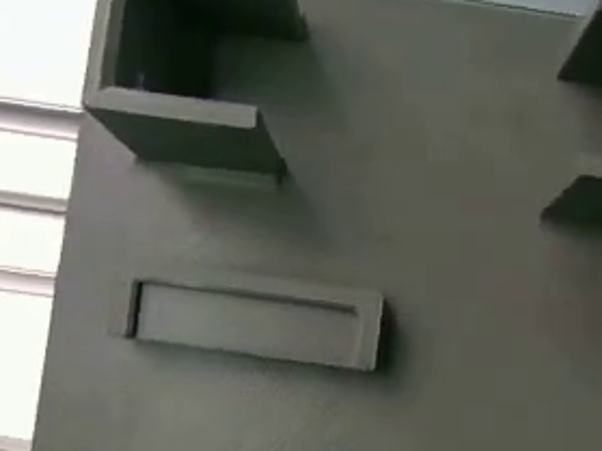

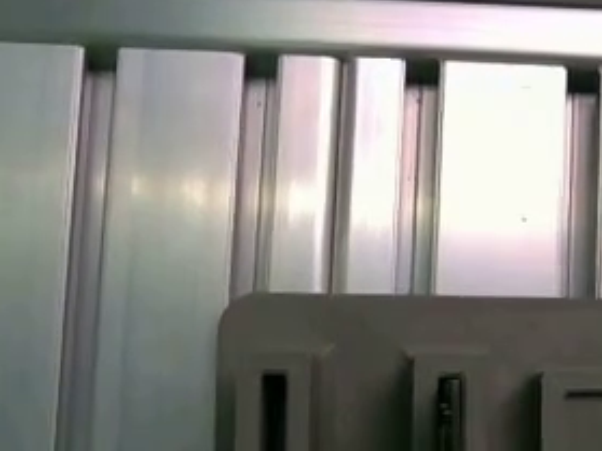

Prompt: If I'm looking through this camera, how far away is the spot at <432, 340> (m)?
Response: 0.194 meters.

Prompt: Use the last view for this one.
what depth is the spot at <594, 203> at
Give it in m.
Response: 0.204 meters.

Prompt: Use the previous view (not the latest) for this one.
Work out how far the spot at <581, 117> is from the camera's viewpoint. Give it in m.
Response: 0.195 meters.

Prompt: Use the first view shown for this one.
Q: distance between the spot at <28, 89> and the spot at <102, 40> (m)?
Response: 0.054 meters.

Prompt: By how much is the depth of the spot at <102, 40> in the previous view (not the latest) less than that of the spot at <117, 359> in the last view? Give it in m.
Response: 0.036 meters.

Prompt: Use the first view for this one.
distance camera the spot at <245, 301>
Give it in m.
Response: 0.186 meters.

